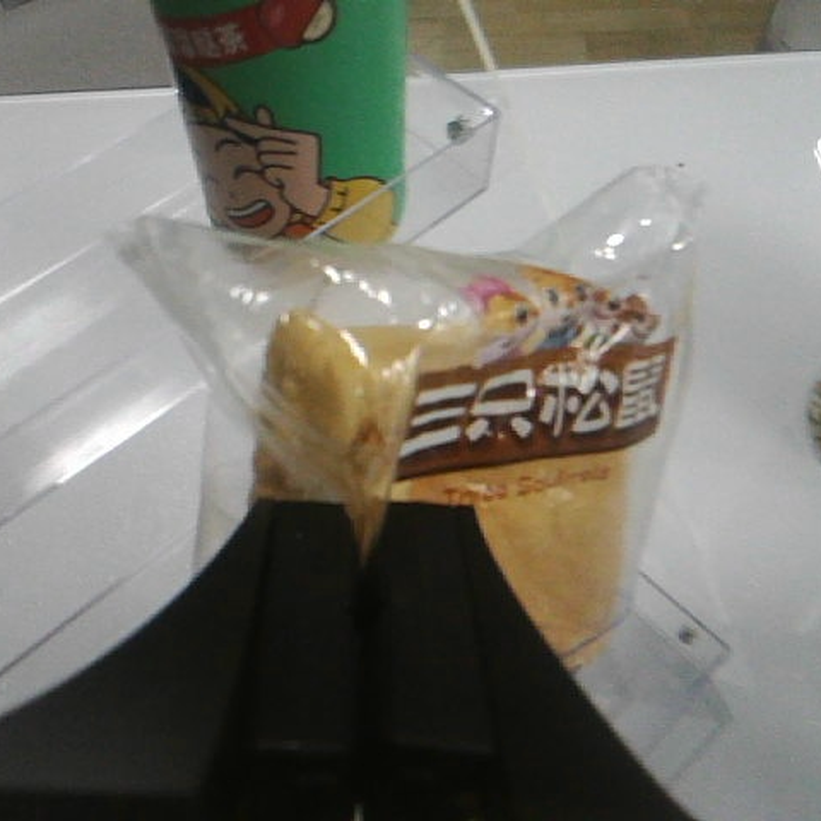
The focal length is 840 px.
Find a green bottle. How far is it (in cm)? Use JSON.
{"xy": [289, 84], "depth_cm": 20.3}
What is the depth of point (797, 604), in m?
0.40
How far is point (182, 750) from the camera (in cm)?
6.5
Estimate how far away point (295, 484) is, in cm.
14.2
